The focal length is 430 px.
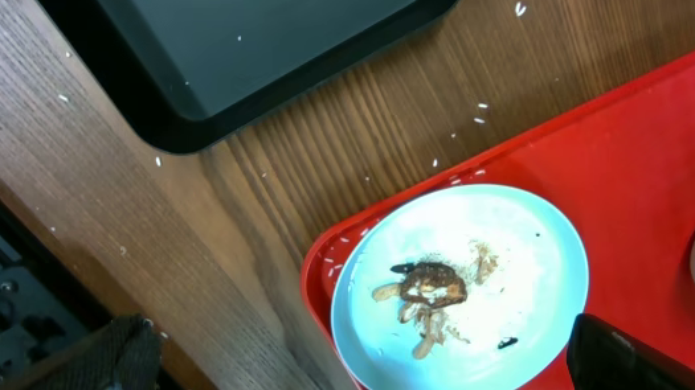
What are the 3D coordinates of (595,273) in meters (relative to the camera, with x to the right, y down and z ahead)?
(0.191, 0.060, 0.325)

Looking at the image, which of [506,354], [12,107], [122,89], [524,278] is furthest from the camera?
[506,354]

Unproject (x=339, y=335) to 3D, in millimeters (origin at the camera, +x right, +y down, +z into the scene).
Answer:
(-5, 97, 301)

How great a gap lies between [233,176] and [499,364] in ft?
0.813

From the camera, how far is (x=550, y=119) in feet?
0.915

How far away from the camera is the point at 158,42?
241 millimetres

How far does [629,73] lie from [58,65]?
34.9 centimetres

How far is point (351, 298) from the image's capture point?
303 millimetres

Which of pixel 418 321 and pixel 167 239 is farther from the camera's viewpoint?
pixel 418 321

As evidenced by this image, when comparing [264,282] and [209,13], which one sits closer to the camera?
[209,13]

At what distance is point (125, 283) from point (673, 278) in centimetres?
41.3

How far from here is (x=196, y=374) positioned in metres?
0.328

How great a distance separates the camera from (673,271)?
0.331m

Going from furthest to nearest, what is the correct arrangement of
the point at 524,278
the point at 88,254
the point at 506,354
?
1. the point at 506,354
2. the point at 524,278
3. the point at 88,254

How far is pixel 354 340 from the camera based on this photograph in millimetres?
312

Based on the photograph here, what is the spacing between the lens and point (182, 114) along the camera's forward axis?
25.4 centimetres

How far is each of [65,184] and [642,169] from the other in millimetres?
385

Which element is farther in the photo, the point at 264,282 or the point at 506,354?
the point at 506,354

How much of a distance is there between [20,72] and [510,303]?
0.345 m

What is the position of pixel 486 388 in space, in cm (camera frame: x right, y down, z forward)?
(10.9, 15.1, 33.4)

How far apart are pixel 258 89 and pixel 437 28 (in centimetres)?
11.2

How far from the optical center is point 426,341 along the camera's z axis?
321 millimetres

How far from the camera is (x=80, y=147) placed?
260 millimetres
